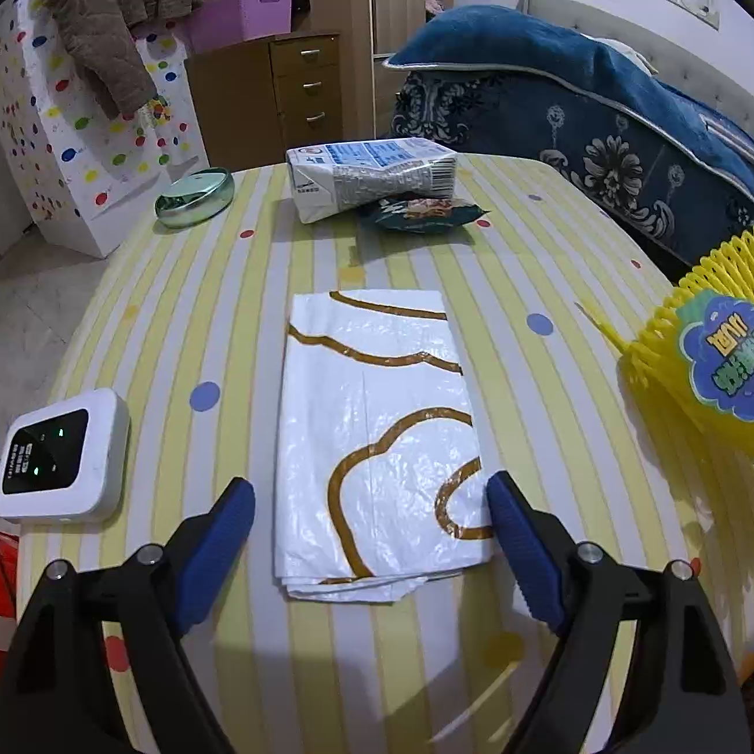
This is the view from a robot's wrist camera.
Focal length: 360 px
Moving the folded white plastic bag at [376, 430] horizontally to reach the yellow-striped cloth at [544, 244]: right or left?
right
In this photo, which way must the yellow-striped cloth at [544, 244] travel vertically to reach the folded white plastic bag at [376, 430]: up or down?
down
To sit in the horizontal centre of the image, should the green tin at [195, 198] move right or left?
right
From the folded white plastic bag at [376, 430], which vertical direction in the image leads to the dark snack wrapper? Say up or down.
up
Which horizontal direction does the crushed white-blue carton at [370, 177] take toward the green tin at [195, 198] in this image, right or left?
left
Regarding the picture, is the folded white plastic bag at [376, 430] down or up from the green tin at [195, 198]?
down
Is the folded white plastic bag at [376, 430] narrow enough to fit between gripper fingers opened all the way to 5 inches?
yep
Relative to the folded white plastic bag at [376, 430], is the crushed white-blue carton at [370, 177] up or down in the image?
up
